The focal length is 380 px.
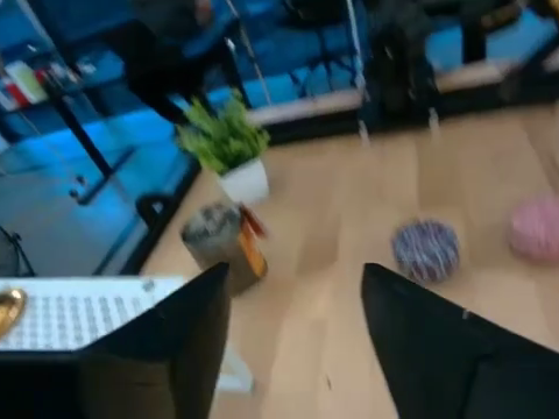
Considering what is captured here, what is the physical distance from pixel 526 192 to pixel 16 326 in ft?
1.76

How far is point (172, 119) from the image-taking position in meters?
2.88

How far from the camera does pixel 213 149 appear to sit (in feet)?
1.70

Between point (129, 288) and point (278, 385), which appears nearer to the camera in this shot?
point (129, 288)

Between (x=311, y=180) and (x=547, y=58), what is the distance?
1.211ft

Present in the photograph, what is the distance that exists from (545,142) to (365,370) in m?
0.39

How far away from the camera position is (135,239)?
227.0cm

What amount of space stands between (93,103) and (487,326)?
466.5cm

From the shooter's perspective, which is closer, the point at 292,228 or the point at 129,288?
the point at 129,288

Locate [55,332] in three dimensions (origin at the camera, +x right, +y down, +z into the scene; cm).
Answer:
(-16.9, 9.3, 27.3)

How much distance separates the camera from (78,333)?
0.867 feet

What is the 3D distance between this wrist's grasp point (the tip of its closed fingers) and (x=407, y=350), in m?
0.04

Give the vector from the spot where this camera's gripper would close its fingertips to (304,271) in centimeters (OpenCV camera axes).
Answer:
(2.5, 5.5, 35.0)

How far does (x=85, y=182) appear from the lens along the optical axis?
319.0 centimetres

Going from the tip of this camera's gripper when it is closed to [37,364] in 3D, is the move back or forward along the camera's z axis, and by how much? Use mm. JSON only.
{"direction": "back", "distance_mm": 76}

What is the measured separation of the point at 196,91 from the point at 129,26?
578 mm

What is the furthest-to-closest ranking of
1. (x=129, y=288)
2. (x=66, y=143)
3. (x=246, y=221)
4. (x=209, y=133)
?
(x=66, y=143), (x=209, y=133), (x=246, y=221), (x=129, y=288)

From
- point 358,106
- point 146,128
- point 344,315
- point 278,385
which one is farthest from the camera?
point 146,128

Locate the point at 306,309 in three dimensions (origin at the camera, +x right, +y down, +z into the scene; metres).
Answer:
(0.029, 0.110, 0.416)

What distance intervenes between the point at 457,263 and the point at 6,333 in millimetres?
416

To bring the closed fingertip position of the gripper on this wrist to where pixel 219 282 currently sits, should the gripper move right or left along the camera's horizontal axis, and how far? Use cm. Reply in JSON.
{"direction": "left", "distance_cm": 1.9}

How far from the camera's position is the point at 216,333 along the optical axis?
0.08 metres

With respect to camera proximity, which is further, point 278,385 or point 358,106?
point 358,106

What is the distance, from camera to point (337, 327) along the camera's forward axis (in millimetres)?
388

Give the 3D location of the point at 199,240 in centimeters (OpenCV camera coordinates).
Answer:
(-9.1, 3.5, 42.3)

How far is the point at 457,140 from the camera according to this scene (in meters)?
0.57

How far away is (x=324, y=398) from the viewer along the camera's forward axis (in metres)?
0.34
